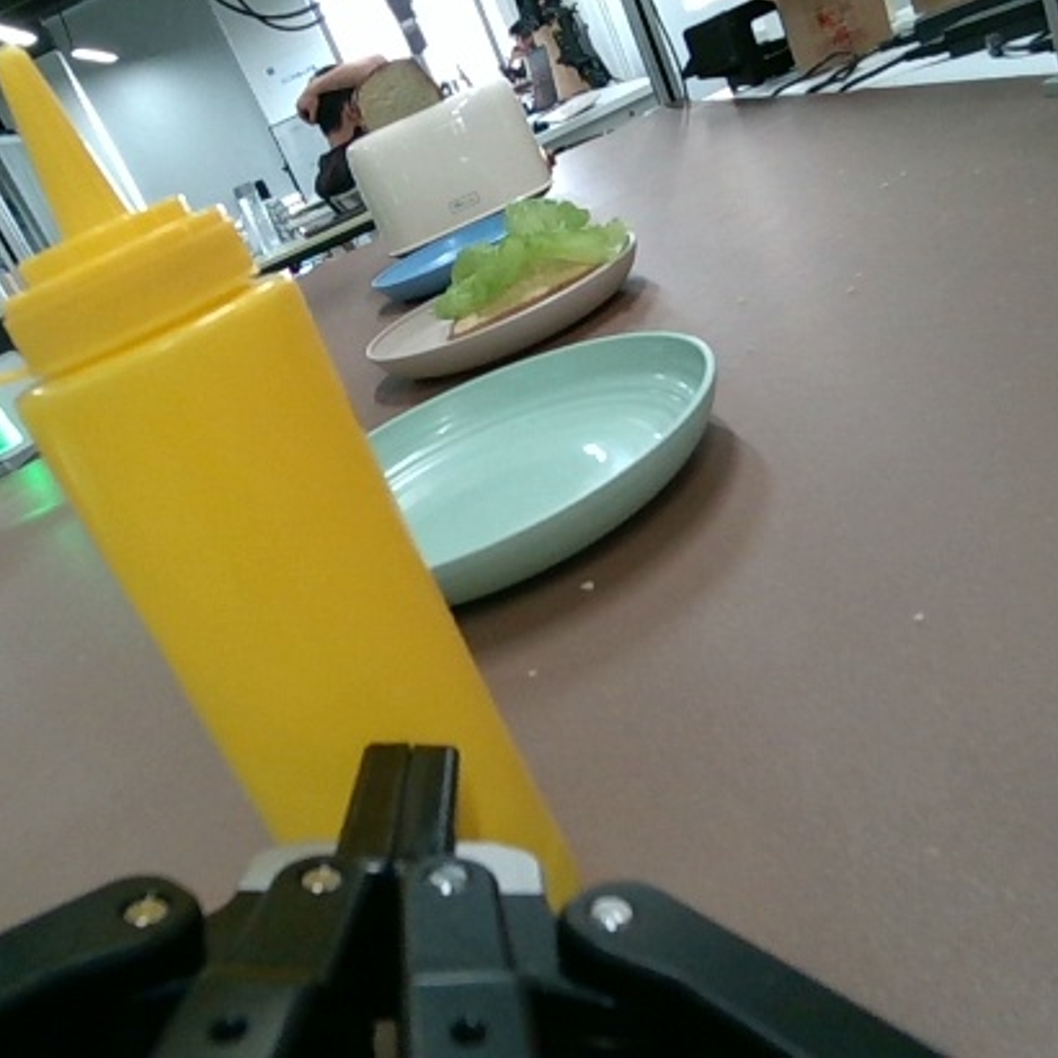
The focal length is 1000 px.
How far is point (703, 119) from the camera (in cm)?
138.9
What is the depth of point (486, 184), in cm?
122.6
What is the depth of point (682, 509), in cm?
33.3
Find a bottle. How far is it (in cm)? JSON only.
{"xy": [230, 501], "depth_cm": 12.1}
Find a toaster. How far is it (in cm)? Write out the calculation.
Location: (455, 163)
Edge pixels: (367, 203), (531, 128)
Span in the image = sqrt((531 - 367)**2 + (203 - 128)**2) = 180 px
Physical span ~ 22.2 cm
Distance = focal length * physical span / span in the image = 1000 * 22.2 / 180 = 123.3 cm
